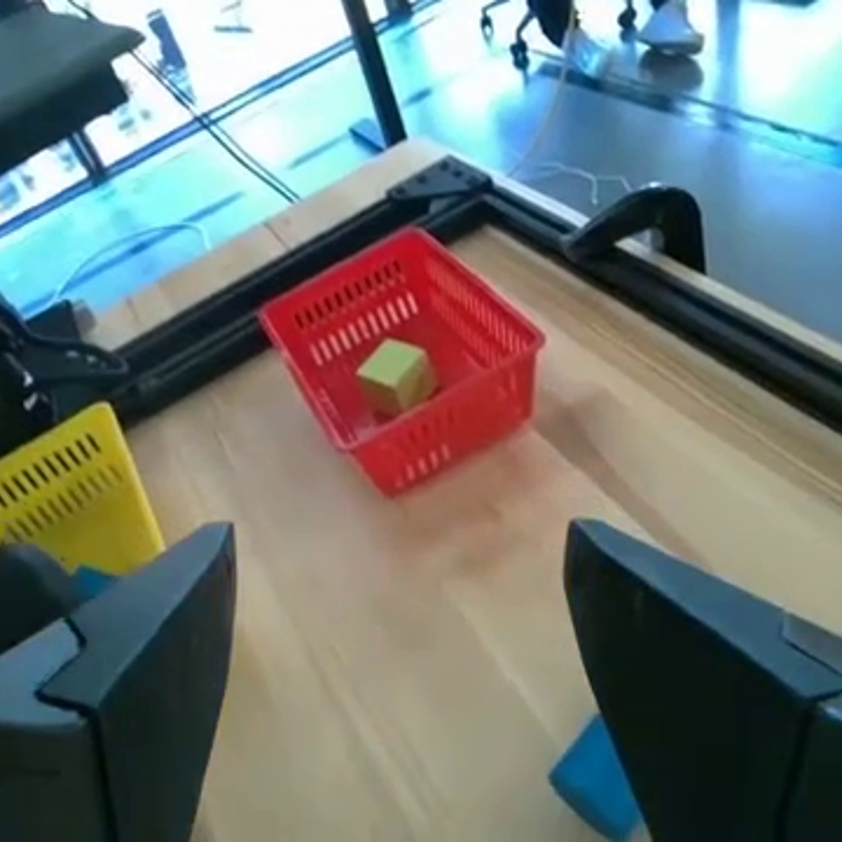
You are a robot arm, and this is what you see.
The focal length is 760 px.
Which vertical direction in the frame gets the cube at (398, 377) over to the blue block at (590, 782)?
Down.
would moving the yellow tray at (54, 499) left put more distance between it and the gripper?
Yes.
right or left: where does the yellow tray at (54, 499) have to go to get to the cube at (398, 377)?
Right.
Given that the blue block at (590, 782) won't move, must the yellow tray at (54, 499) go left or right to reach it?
Right.
